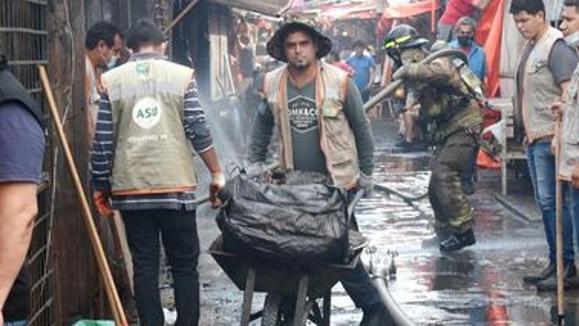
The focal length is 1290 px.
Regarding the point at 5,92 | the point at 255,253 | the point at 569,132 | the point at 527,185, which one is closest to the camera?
the point at 5,92

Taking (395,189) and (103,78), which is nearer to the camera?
(103,78)

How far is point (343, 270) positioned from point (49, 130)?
1829 mm

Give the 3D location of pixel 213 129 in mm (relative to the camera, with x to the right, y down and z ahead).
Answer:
(-1260, -559, 21457)

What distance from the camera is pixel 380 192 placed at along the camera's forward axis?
17099mm

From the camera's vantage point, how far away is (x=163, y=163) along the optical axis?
757 centimetres

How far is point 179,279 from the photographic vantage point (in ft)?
25.3

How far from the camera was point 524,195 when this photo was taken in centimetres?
1589

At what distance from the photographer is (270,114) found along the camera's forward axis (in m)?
8.37

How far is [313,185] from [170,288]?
3264mm

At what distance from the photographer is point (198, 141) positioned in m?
7.64

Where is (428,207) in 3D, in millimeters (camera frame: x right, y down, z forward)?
(1640, 525, 15202)

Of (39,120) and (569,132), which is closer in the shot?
(39,120)

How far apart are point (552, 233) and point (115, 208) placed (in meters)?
3.74

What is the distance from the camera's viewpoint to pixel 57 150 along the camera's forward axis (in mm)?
7475

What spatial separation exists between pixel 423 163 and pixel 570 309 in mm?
12485

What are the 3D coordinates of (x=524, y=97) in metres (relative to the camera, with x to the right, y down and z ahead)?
(1.80, -0.51, 9.85)

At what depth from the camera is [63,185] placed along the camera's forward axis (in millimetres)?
7701

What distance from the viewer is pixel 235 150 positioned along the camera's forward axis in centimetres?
2235

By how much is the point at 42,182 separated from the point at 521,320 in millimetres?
3511

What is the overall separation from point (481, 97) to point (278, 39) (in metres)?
3.94

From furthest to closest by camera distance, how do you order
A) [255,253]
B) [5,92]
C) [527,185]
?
[527,185]
[255,253]
[5,92]
